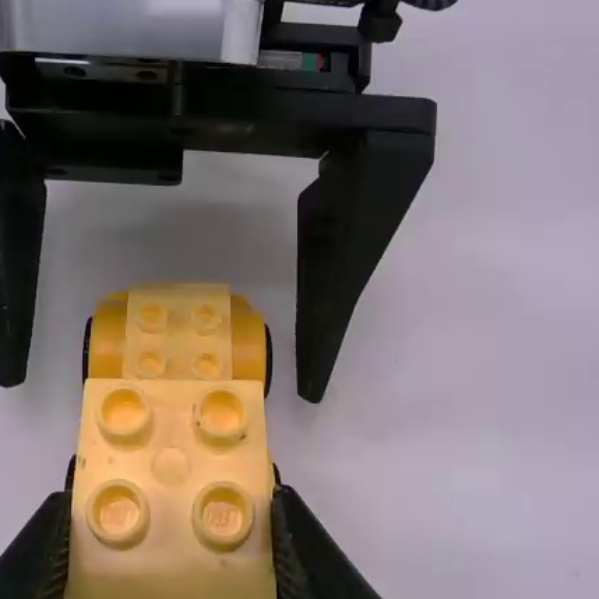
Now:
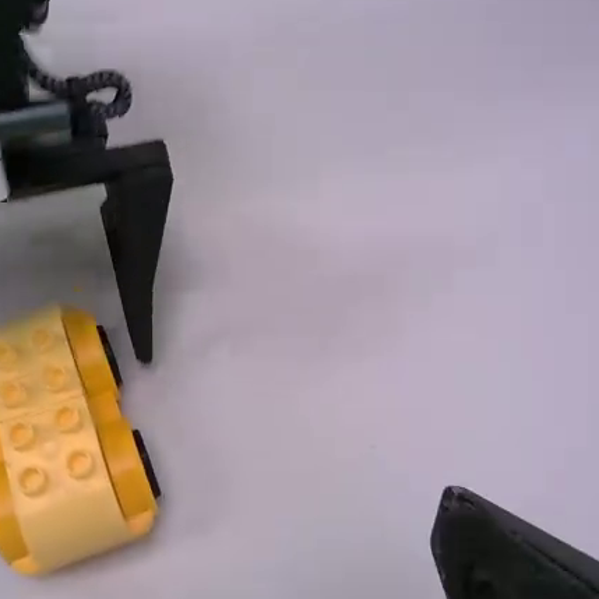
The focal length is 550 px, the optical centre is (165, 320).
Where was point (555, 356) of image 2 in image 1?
out of view
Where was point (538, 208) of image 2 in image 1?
out of view
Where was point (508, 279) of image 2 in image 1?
out of view
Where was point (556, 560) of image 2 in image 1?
on the gripper
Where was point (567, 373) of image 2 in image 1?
out of view
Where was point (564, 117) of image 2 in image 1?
out of view
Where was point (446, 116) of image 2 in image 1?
out of view
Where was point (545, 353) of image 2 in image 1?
out of view
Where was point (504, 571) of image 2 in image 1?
on the gripper
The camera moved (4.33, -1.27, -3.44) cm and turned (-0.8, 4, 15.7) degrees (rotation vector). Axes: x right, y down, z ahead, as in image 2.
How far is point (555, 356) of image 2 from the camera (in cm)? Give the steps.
In image 1: out of view, so can't triangulate
Depth ≈ 23.1 cm
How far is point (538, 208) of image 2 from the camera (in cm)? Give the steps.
In image 1: out of view, so can't triangulate
Depth ≈ 26.9 cm
